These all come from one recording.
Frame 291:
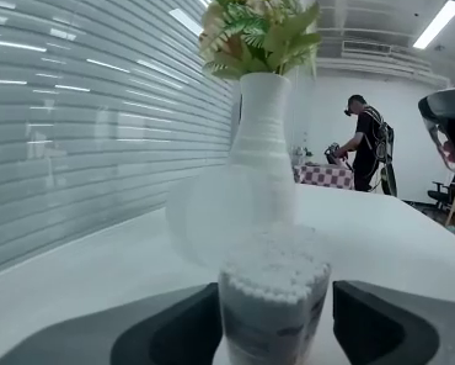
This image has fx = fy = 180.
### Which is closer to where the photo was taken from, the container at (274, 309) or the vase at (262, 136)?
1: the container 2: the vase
1

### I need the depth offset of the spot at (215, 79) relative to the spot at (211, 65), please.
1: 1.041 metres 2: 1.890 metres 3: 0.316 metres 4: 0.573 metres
3

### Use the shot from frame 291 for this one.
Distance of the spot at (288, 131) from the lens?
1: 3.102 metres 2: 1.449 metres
2

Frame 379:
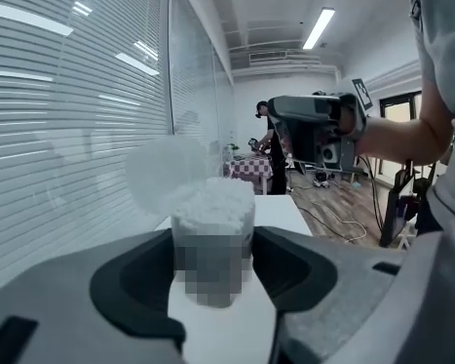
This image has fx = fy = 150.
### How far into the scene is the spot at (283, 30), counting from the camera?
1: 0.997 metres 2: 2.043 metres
2

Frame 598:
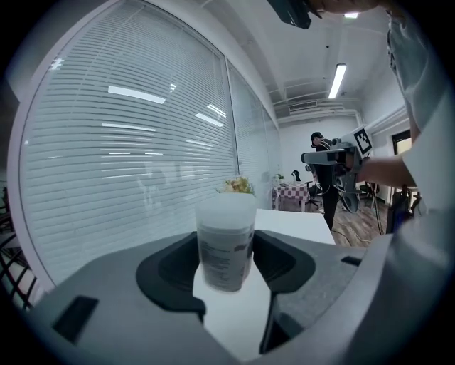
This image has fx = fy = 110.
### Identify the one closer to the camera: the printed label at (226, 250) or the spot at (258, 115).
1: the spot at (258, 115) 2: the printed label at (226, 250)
2

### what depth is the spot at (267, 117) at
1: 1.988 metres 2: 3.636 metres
1

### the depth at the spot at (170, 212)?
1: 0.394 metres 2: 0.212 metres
1

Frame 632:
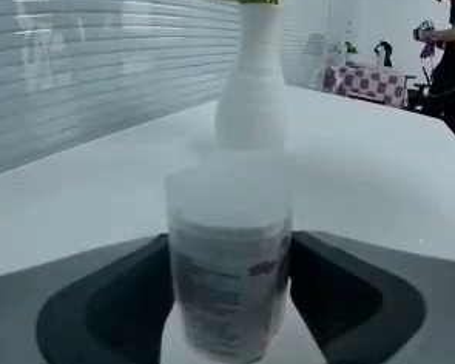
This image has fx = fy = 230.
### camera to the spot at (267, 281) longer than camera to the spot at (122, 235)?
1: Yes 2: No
2

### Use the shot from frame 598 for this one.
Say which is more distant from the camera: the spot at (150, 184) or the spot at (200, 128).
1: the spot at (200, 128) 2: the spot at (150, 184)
1

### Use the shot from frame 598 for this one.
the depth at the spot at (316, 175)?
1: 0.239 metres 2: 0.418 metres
1

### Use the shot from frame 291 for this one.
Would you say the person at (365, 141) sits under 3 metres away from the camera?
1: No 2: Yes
2

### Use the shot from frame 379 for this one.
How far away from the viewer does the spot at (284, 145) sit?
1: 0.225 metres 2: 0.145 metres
1

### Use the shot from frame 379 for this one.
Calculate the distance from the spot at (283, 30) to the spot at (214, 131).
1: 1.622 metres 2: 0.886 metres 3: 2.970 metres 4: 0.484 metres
3

